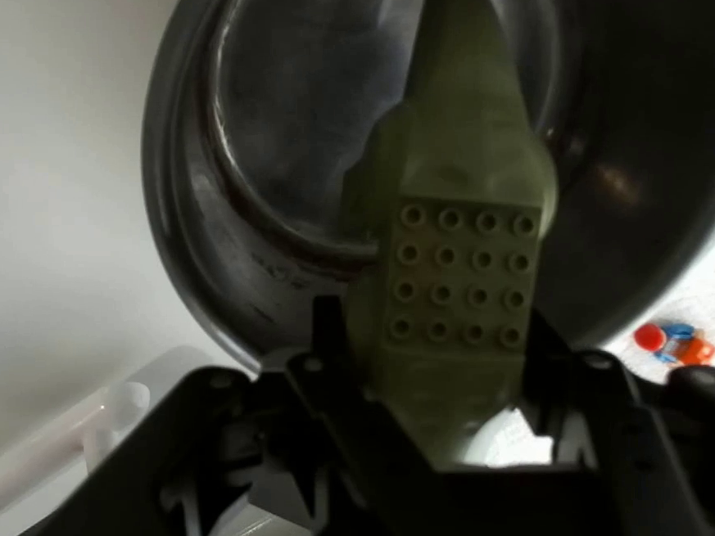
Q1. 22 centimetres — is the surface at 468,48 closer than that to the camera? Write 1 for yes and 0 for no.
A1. 1

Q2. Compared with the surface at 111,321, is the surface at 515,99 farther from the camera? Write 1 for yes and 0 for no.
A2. 0

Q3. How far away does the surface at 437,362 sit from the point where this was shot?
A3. 13.5 centimetres

